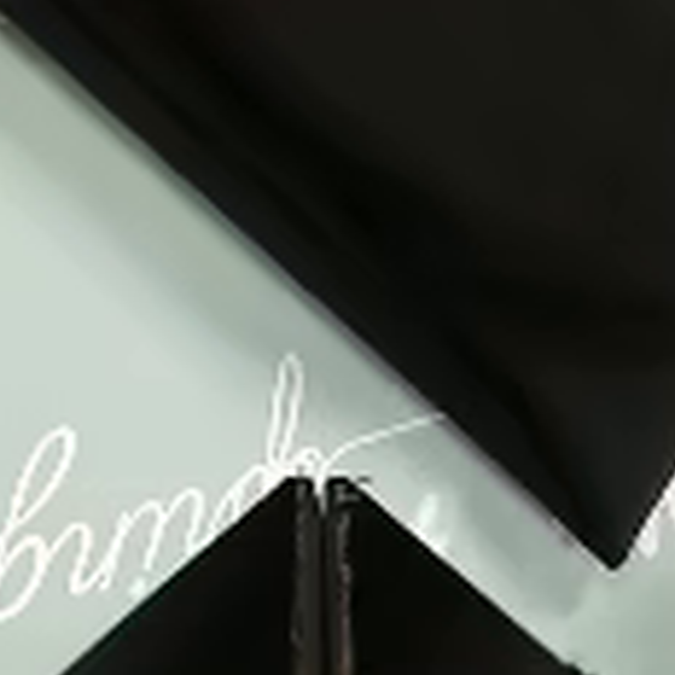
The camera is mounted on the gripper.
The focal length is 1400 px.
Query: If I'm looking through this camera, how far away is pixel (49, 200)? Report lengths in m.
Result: ~0.302 metres.
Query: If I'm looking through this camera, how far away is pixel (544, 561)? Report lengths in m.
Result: ~0.401 metres.
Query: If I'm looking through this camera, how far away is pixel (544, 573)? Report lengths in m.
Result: ~0.401 metres.
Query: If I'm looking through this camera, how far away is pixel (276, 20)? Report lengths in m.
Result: ~0.328 metres.
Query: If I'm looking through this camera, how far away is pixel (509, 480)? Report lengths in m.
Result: ~0.394 metres.
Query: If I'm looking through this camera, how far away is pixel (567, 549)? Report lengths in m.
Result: ~0.408 metres.
